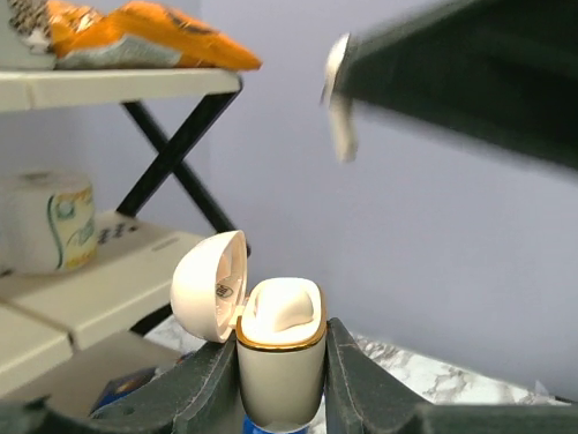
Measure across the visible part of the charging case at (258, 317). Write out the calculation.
Actual span ≈ 5.1 cm
Opposite edges: (202, 241), (320, 401)
Apparent span = √((320 − 202)² + (401 − 241)²) = 199 px
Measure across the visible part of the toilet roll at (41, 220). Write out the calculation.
Actual span ≈ 11.0 cm
Opposite edges: (38, 172), (46, 273)
Apparent span = √((46 − 38)² + (273 − 172)²) = 101 px
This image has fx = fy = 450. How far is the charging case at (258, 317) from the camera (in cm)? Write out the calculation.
Distance = focal length × actual span ÷ apparent span = 450 × 5.1 ÷ 199 = 11.5 cm
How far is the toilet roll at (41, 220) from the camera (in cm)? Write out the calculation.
Distance = focal length × actual span ÷ apparent span = 450 × 11.0 ÷ 101 = 49.0 cm
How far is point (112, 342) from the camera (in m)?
0.717
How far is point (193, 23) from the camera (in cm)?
42.0
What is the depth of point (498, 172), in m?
0.651
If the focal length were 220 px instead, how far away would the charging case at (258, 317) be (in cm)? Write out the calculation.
Distance = focal length × actual span ÷ apparent span = 220 × 5.1 ÷ 199 = 5.6 cm
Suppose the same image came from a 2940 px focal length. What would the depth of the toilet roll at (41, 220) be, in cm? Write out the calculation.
Distance = focal length × actual span ÷ apparent span = 2940 × 11.0 ÷ 101 = 320.2 cm
